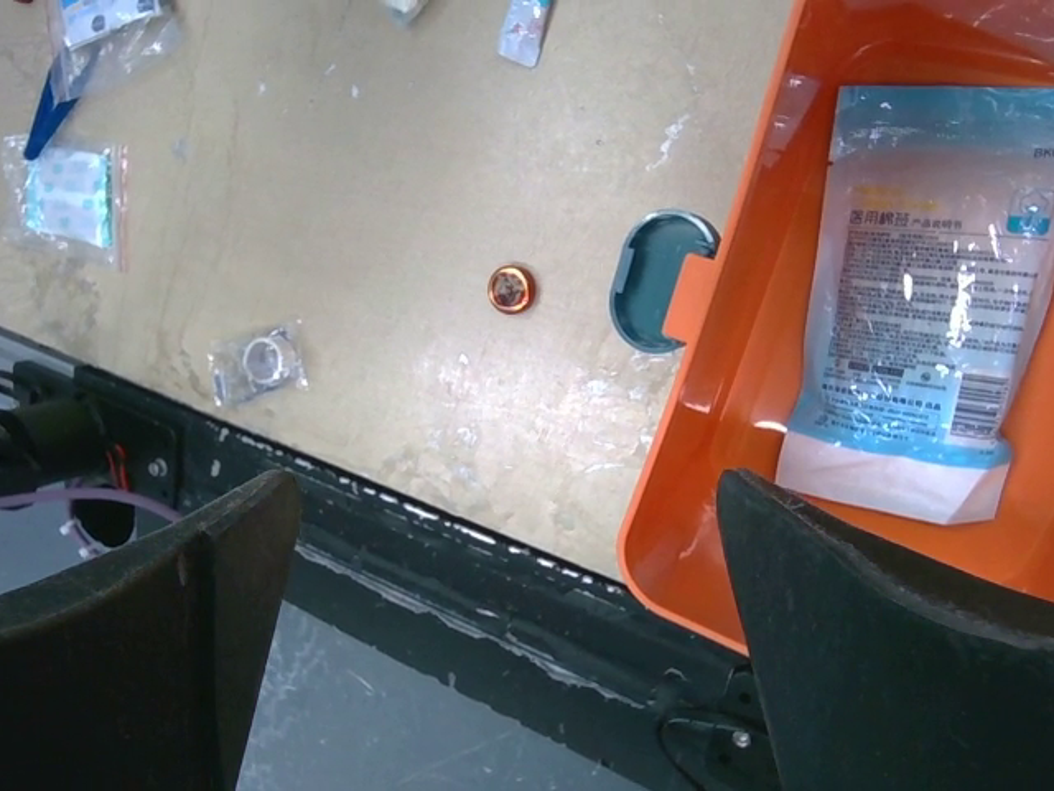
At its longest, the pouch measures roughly 17.5 cm.
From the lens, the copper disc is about 38.6 cm away.
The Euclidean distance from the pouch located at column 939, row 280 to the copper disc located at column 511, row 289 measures 20.0 cm.
